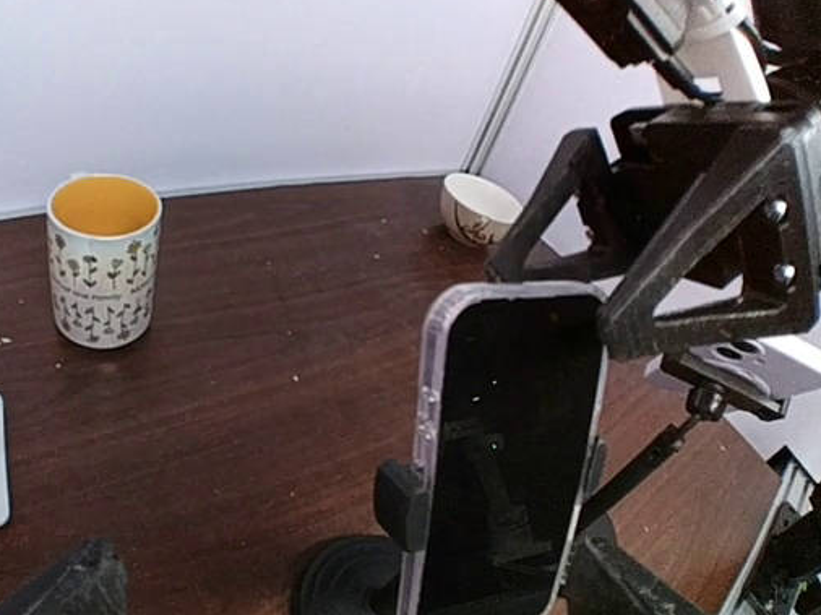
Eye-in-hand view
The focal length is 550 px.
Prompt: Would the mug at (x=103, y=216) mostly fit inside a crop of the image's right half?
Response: No.

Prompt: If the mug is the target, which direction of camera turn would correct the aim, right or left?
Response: Left.

